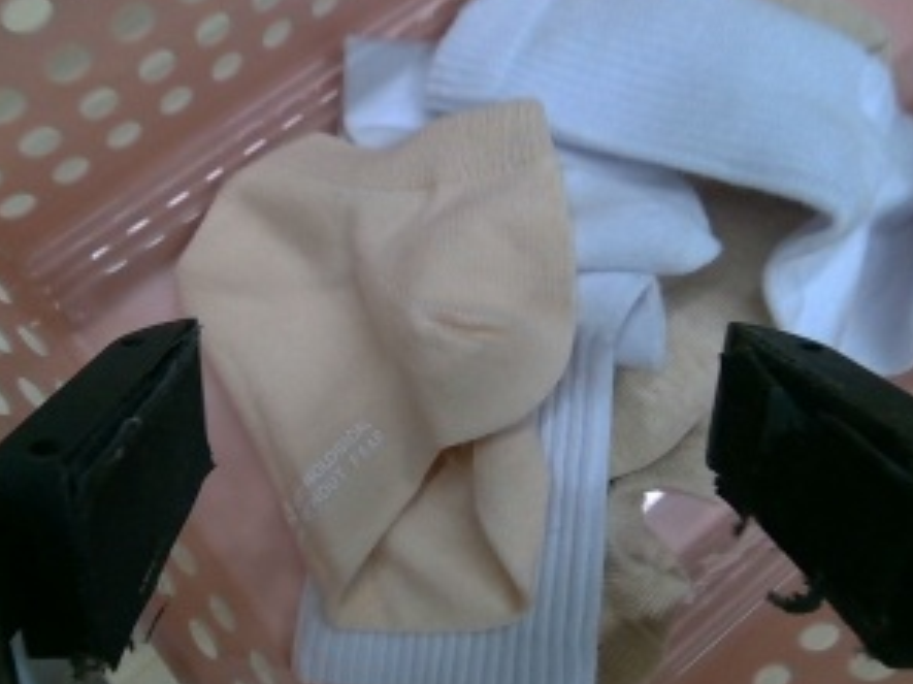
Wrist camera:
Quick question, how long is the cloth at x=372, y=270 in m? About 0.114 m
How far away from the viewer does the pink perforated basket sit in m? About 0.133 m
